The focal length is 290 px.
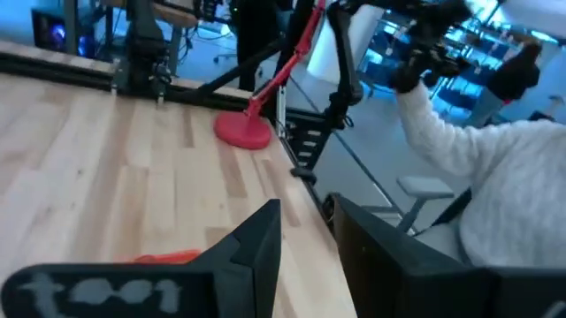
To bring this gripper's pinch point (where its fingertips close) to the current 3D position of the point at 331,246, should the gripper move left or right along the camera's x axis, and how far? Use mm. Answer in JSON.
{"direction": "right", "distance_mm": 73}

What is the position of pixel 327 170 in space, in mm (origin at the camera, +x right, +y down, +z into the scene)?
(388, 80, 2601)

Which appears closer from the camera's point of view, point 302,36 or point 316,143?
point 302,36

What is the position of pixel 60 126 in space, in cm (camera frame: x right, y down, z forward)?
(-42.4, -6.7, 53.6)

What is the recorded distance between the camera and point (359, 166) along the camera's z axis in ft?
9.391

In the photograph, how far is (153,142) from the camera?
23.38 inches

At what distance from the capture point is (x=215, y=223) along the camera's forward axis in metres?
0.470

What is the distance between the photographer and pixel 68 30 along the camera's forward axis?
222.0 cm

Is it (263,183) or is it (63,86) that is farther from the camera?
(63,86)

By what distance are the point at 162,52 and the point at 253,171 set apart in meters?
0.375

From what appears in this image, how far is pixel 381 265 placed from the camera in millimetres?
68

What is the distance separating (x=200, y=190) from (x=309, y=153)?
0.556 meters

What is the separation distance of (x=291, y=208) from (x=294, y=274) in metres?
0.153

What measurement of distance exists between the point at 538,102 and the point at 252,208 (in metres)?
4.562

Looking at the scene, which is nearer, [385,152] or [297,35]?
[297,35]

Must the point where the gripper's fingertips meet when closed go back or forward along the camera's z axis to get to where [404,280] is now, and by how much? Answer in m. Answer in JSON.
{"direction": "back", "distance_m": 0.051}

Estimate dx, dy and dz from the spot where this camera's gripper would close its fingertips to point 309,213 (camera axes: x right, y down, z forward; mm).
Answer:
(38, 83, 462)

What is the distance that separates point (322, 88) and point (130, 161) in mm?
3856

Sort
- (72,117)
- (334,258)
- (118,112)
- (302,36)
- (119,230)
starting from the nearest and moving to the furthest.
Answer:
(119,230), (334,258), (72,117), (118,112), (302,36)

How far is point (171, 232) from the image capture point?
1.395 feet

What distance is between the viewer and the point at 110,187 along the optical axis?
0.456m

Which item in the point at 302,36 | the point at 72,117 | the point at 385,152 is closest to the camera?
the point at 72,117

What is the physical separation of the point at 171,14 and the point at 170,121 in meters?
1.746

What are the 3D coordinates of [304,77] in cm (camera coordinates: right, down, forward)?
(29.5, -126.6, 426.8)

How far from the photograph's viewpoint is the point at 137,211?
43.6 cm

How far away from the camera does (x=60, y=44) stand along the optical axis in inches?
91.34

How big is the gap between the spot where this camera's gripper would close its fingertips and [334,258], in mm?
418
